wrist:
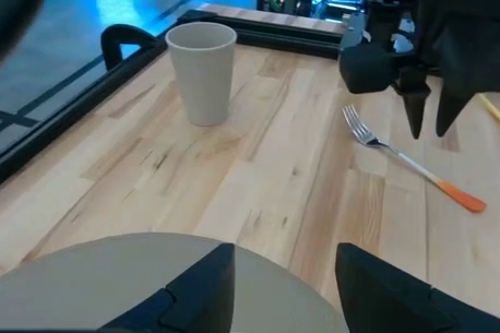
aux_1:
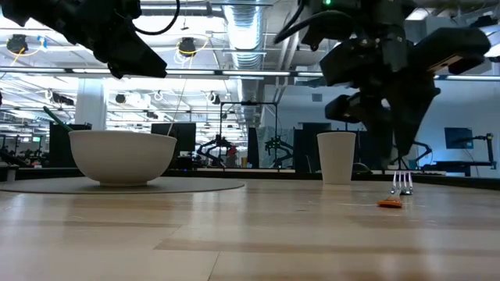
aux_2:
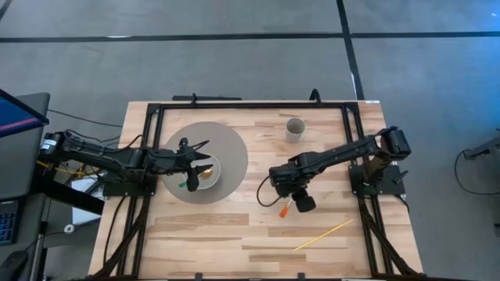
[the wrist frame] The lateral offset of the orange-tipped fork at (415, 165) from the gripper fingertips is 0.181 m to the right.
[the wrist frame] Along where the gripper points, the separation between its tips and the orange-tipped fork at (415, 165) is 0.318 m.
